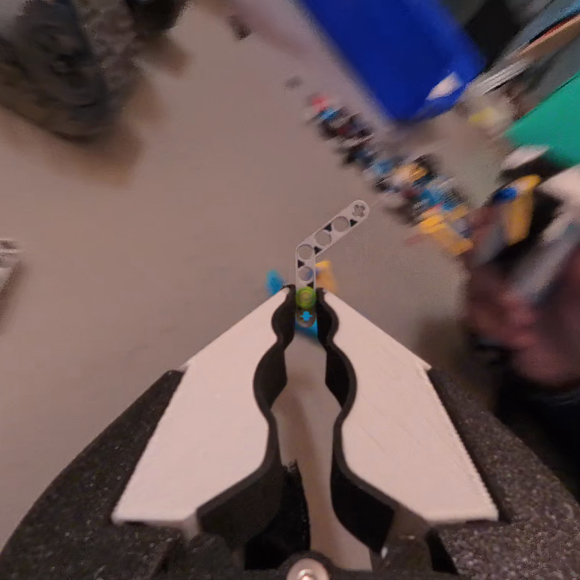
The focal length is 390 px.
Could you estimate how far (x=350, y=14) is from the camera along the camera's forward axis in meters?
0.50

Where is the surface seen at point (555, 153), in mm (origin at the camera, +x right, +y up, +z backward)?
(821, 408, -1202)

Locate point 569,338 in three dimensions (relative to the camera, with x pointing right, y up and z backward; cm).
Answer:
(18.3, -3.3, -24.1)

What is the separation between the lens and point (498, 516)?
0.191 feet

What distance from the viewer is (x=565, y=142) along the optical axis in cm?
118.4

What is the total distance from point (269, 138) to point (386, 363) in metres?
0.25

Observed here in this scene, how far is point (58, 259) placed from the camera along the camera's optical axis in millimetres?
158

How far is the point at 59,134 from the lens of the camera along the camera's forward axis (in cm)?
19.1

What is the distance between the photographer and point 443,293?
36.4cm

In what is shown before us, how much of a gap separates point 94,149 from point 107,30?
0.05m

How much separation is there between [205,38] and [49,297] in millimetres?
266

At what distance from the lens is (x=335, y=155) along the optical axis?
371 millimetres

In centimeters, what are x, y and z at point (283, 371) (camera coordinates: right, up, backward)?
(-0.1, -2.3, -10.5)

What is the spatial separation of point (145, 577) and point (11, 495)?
3.34 inches

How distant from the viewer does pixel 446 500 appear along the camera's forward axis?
61 millimetres

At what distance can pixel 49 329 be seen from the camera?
5.60 inches
